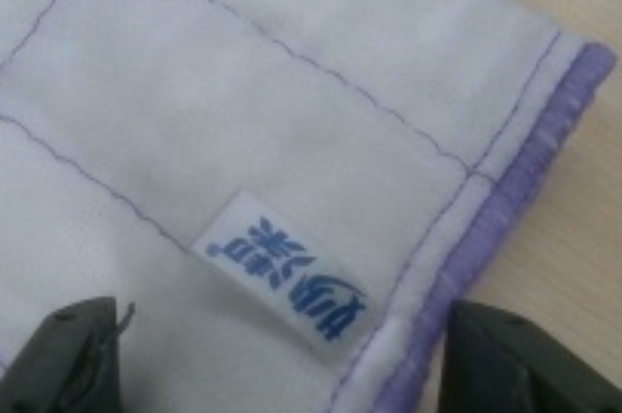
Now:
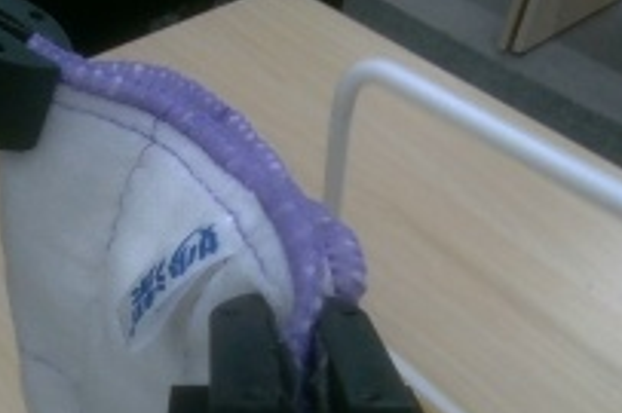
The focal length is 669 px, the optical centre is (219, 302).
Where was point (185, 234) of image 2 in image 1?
moved
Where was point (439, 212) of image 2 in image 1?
out of view
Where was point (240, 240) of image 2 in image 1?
moved
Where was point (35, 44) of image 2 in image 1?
moved
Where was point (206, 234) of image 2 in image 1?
moved
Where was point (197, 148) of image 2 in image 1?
moved
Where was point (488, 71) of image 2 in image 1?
out of view
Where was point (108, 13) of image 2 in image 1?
out of view
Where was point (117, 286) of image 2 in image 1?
moved
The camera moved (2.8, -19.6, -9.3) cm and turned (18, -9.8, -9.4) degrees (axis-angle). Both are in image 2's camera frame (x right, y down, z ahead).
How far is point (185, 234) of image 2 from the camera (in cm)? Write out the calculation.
In image 1: it moved, so can't triangulate
Depth by eye ≈ 11.1 cm
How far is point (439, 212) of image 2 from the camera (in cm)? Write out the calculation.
In image 1: out of view, so can't triangulate
Depth by eye ≈ 43.9 cm
